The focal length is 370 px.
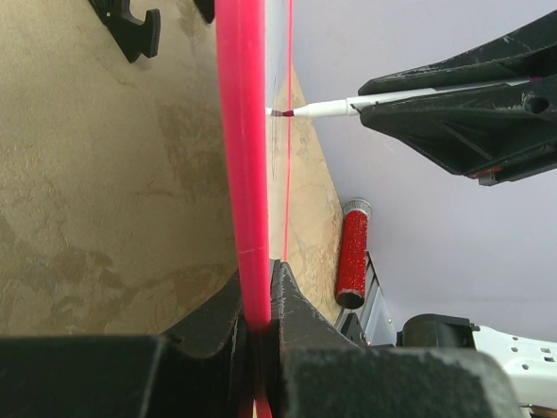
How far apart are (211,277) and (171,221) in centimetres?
5.5

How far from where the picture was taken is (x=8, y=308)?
0.158 m

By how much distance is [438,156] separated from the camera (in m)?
0.211

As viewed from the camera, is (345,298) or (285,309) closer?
(285,309)

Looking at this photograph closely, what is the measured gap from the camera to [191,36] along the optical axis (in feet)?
1.153

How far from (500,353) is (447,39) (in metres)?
0.457

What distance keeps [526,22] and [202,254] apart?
574 mm

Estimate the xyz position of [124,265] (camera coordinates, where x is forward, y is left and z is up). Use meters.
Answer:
(0.216, 0.090, -0.033)

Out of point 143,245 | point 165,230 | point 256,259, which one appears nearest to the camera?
point 256,259

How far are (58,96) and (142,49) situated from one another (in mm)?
77

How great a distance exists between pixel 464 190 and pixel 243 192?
63.1cm

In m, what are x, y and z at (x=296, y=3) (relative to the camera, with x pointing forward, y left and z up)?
(0.622, -0.032, 0.350)

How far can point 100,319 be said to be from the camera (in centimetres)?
19.4

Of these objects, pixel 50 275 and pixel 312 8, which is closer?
pixel 50 275

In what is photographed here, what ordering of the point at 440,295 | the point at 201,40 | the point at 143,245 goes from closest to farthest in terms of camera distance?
1. the point at 143,245
2. the point at 201,40
3. the point at 440,295

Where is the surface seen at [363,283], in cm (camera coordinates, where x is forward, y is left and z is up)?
(52.3, -12.2, -10.7)

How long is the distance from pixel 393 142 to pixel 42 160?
54.1cm

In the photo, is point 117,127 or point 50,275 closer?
point 50,275

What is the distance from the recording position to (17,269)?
0.543 feet

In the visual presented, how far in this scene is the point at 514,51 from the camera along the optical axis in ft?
0.574

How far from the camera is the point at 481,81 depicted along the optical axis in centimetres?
18.7

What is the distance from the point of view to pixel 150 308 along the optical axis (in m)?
0.225

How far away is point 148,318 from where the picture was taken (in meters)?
0.221
